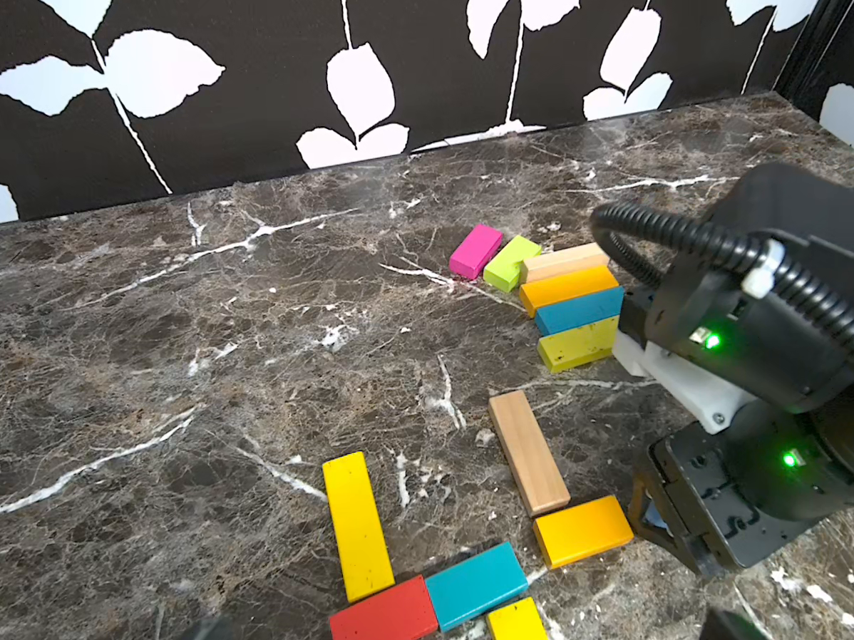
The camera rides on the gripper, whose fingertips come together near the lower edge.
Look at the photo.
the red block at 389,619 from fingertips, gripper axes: 0.042 metres left, then 0.167 metres down, then 0.127 metres forward
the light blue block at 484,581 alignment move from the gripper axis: 0.015 metres right, then 0.160 metres down
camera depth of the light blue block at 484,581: 0.298 metres
